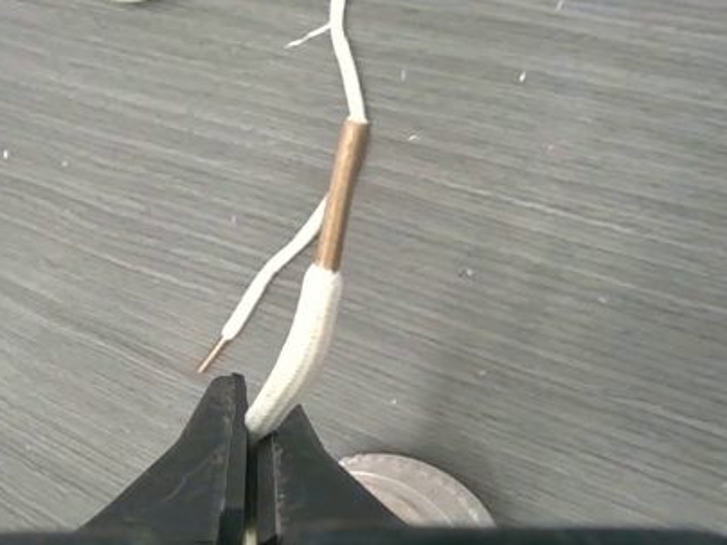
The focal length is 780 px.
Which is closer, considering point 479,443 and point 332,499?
point 332,499

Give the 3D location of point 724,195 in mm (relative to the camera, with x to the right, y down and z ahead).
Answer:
(111, -24, 258)

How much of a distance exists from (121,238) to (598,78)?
7.69 inches

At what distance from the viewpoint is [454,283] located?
0.918ft

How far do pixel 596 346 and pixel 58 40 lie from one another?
10.56 inches

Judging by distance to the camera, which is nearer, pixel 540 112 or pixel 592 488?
pixel 592 488

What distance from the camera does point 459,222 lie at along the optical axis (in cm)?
28.2

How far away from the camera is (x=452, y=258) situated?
0.922 feet

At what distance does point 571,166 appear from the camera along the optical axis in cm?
27.3

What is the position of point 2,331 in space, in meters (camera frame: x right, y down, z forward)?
(-0.166, 0.027, 0.340)

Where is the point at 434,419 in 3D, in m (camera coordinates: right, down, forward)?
(0.024, 0.052, 0.275)

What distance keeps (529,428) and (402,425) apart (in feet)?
0.143

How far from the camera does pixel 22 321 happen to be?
33.7 cm

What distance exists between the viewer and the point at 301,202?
30.2 cm

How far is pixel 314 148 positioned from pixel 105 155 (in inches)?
3.89

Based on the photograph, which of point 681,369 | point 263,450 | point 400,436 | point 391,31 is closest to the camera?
point 263,450

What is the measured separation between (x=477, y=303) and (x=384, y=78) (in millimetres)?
92

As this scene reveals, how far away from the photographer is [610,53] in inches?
10.80

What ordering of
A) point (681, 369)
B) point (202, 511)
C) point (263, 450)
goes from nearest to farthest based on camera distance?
point (202, 511) < point (263, 450) < point (681, 369)

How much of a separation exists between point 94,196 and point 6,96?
0.251 feet

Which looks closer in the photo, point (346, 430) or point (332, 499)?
point (332, 499)

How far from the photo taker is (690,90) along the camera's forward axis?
10.44 inches

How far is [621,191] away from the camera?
10.51 inches
